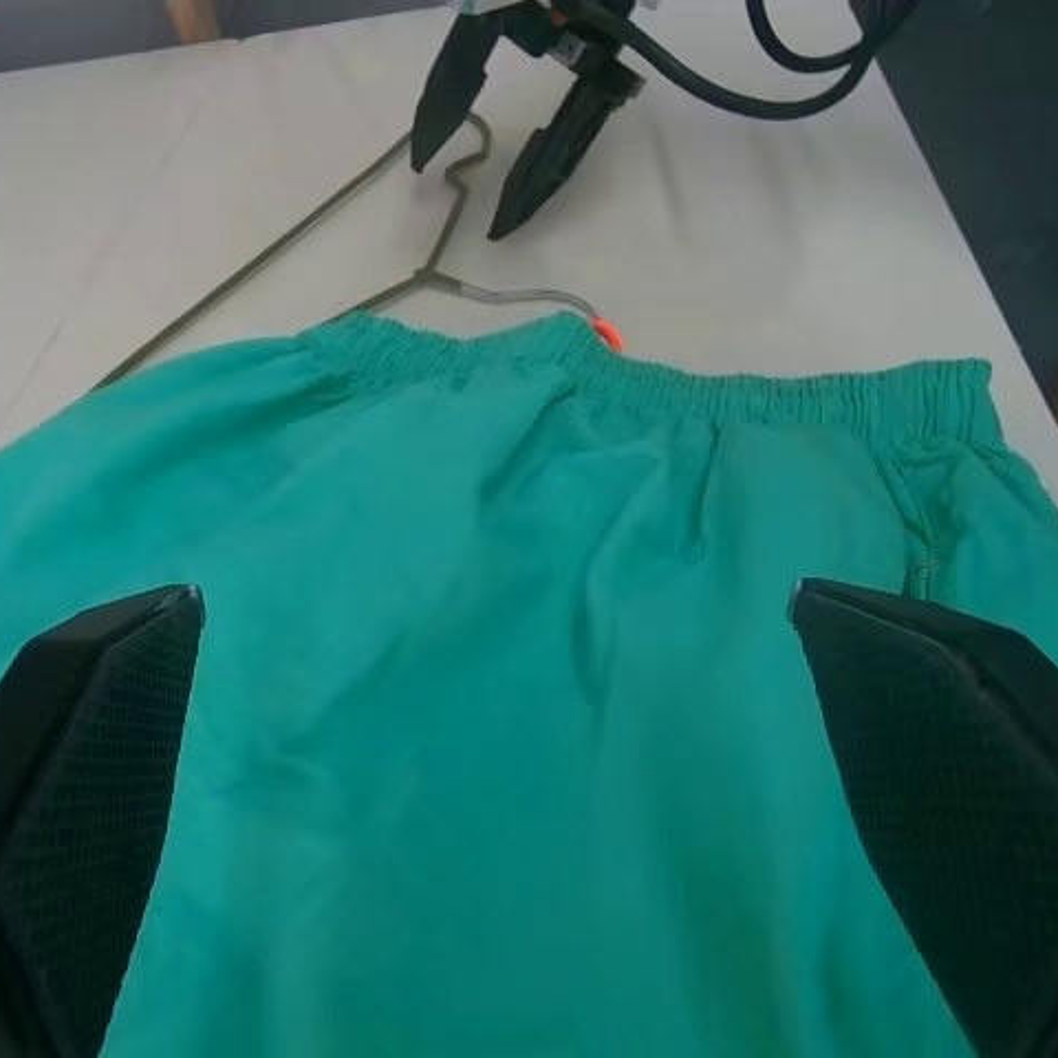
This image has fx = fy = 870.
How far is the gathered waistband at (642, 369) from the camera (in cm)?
28.0
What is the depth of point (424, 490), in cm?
25.4
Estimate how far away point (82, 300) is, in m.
0.419
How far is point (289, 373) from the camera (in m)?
0.308
